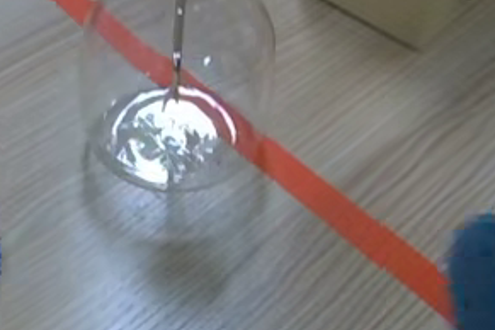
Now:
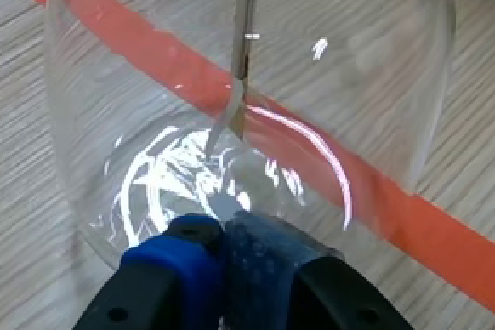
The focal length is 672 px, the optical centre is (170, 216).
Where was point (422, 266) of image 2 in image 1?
[272, 178]
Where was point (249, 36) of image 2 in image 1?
[174, 53]
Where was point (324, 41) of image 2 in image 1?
[208, 58]
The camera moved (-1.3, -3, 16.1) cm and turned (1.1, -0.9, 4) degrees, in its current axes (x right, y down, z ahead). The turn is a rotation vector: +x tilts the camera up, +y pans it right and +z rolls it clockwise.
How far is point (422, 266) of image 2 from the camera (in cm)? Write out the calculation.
In image 1: (272, 178)
Lens distortion: small
Without the rotation = (272, 178) rotated by (-1.1, 0.9, -4) degrees = (280, 183)
Shift in x = 280 - 422 = -142 px
Pixels from centre = 280 - 170 = 110 px
Depth = (focal length * move right - pixels from centre * move ahead) / shift = (672 * (-1.3) - 110 * 16.1) / (-142) = (-873.6 - 1771) / (-142) = -2644.6 / (-142) = 18.6 cm
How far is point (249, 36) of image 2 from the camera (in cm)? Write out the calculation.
In image 1: (174, 53)
Lens distortion: small
Without the rotation = (174, 53) rotated by (-1.1, 0.9, -4) degrees = (174, 66)
Shift in x = 174 - 249 = -75 px
Pixels from centre = 174 - 170 = 4 px
Depth = (focal length * move right - pixels from centre * move ahead) / shift = (672 * (-1.3) - 4 * 16.1) / (-75) = (-873.6 - 64.4) / (-75) = -938 / (-75) = 12.5 cm
